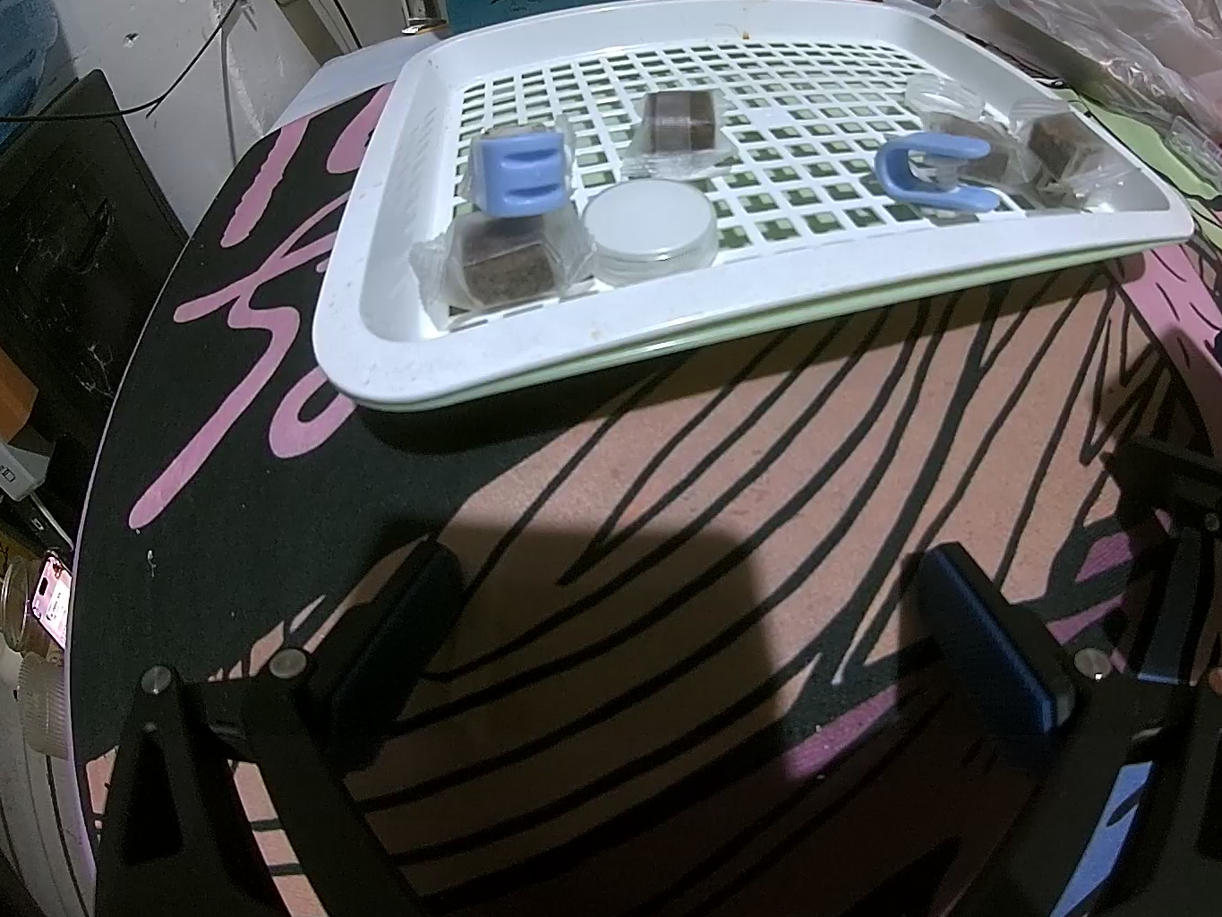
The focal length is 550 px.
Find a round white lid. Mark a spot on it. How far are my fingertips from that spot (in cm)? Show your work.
Where the fingertips would meet: pixel (688, 531), depth: about 13.1 cm
Round white lid: pixel (651, 223), depth: about 14.7 cm
Ahead = object depth - fingertip depth = 14.7 - 13.1 = 1.6 cm
Right of the fingertips: about -1.0 cm
Down from the fingertips: about -8.0 cm
Straight-line distance = sqrt(ahead^2 + right^2 + down^2) = sqrt(1.6^2 + (-1.0)^2 + (-8.0)^2) = 8.2 cm
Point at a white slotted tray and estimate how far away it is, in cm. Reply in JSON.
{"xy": [517, 355], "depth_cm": 10.2}
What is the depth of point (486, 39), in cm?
24.5
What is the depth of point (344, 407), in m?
0.137
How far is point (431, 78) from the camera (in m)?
0.221
